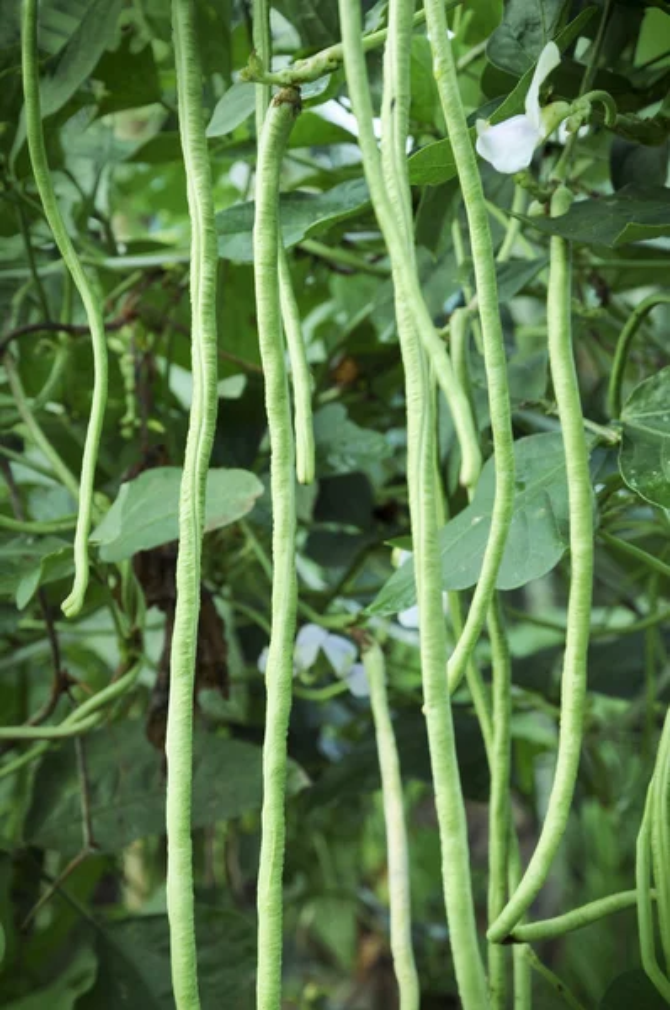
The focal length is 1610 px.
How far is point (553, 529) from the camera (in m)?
0.535
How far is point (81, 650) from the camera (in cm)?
96.5
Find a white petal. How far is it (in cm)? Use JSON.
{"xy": [539, 79], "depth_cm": 49.5}
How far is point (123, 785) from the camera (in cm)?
71.8
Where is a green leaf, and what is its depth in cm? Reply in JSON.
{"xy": [140, 788], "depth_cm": 71.5}
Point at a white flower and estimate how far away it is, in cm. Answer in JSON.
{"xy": [522, 127], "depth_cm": 50.1}
